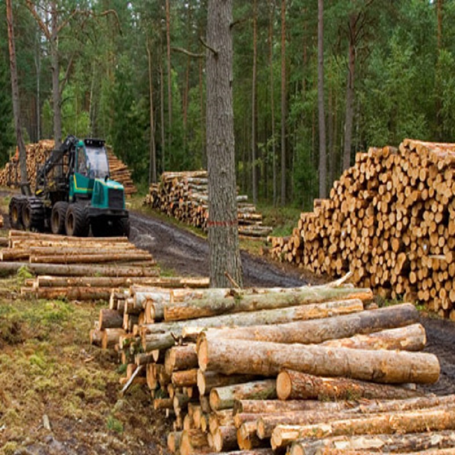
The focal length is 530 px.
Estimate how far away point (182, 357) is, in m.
4.88
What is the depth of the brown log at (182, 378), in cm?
478.5
